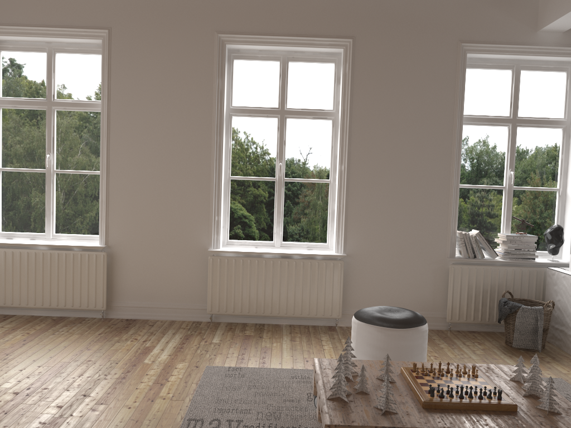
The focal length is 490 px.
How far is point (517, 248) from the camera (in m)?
4.570
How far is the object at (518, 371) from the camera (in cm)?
257.9
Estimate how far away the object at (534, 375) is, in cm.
240.9
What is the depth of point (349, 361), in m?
2.498
